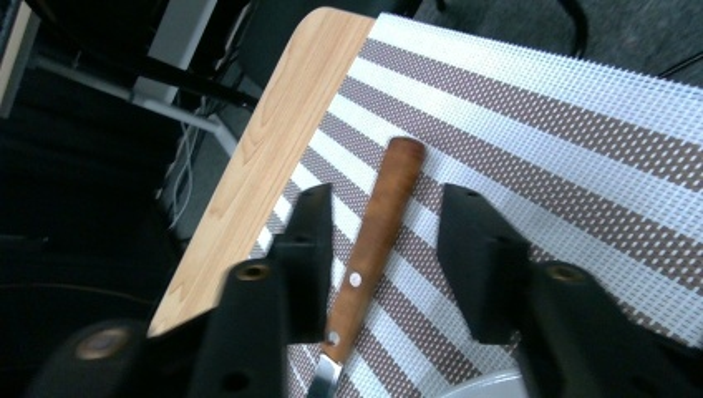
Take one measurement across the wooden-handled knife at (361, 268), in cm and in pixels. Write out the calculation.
Real size: about 1.5 cm
Opposite edges: (347, 263), (380, 275)
Apparent size = sqrt((380 - 347)^2 + (275 - 263)^2) = 35 px
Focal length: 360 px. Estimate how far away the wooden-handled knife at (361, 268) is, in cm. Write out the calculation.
Depth = focal length * real size / apparent size = 360 * 1.5 / 35 = 15.4 cm
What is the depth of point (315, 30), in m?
0.23
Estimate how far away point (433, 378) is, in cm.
13.1
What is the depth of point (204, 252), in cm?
27.2
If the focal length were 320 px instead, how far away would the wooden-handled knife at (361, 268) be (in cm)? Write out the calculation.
Depth = focal length * real size / apparent size = 320 * 1.5 / 35 = 13.7 cm
